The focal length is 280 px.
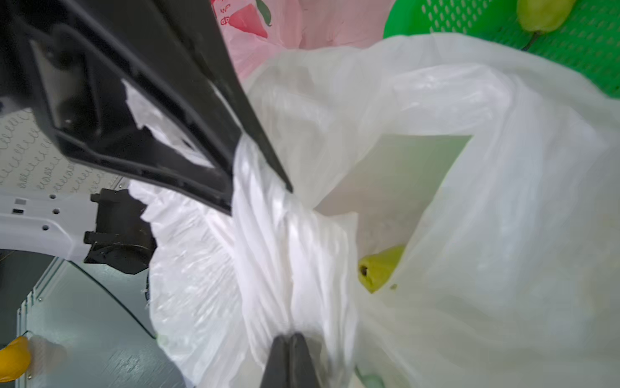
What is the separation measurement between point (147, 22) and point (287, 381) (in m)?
0.089

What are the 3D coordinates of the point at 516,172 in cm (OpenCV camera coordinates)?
(6.0, -0.6, 8.9)

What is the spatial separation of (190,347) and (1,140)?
0.604 metres

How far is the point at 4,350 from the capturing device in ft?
1.771

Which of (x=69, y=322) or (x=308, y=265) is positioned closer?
(x=308, y=265)

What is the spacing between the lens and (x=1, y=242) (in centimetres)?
25.2

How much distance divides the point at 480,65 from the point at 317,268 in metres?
0.077

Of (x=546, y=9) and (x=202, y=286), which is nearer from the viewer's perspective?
(x=202, y=286)

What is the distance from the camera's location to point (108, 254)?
31.2cm

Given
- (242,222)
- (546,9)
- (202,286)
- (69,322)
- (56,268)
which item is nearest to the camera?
(242,222)

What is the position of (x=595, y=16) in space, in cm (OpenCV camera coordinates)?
(24.6, -14.3, 26.7)

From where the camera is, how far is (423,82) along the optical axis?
10.5 centimetres

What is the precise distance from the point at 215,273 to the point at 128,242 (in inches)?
10.57

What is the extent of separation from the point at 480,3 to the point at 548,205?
0.954 feet

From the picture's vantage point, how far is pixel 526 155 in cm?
8.7

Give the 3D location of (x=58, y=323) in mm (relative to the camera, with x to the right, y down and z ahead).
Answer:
(-547, 261, 562)

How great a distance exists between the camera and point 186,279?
0.129 metres

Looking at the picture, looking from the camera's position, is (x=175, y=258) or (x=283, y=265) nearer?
(x=283, y=265)

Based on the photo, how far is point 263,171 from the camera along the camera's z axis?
78 millimetres

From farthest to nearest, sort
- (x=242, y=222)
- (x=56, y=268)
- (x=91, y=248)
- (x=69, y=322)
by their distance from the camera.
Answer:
(x=56, y=268) → (x=69, y=322) → (x=91, y=248) → (x=242, y=222)

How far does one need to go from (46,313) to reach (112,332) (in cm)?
29.3

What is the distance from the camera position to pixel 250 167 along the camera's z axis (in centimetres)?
7.6

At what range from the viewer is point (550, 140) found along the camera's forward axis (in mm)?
85
